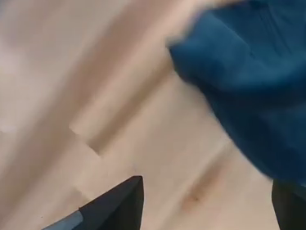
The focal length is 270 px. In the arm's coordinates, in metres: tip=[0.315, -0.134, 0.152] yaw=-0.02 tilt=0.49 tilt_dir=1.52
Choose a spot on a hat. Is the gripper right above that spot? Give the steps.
Hat: pixel (292, 92)
Spot straight below the gripper: (197, 186)
Gap right in the picture ≈ 0.076 m
Gap up in the picture ≈ 0.076 m
Picture right, in the arm's axes = (cos(yaw), sin(yaw)) = (cos(-0.02), sin(-0.02)) = (1.000, -0.020)
Picture up, in the arm's axes = (-sin(yaw), cos(yaw)) = (0.020, 1.000)
Move = gap right × picture right + gap up × picture up = 0.076 × (1.000, -0.020) + 0.076 × (0.020, 1.000) = (0.078, 0.074) m
Goal = tip + move = (0.315, -0.134) + (0.078, 0.074) = (0.393, -0.060) m
Distance to move = √(0.078² + 0.074²) = 0.108 m
Lined up (within 0.02 m)? 0.108 ≥ 0.02, so no
